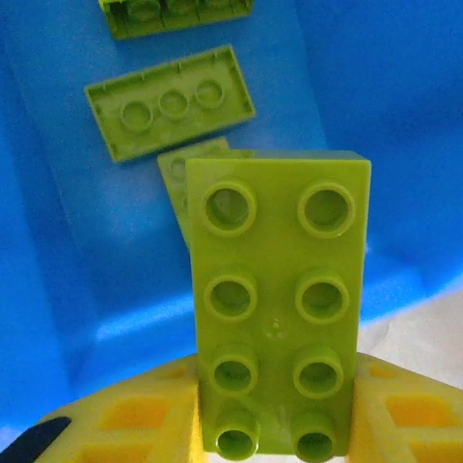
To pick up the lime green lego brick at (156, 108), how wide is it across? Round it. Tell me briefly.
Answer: 3 cm, roughly.
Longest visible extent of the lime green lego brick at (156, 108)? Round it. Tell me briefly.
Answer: Somewhere around 6 cm.
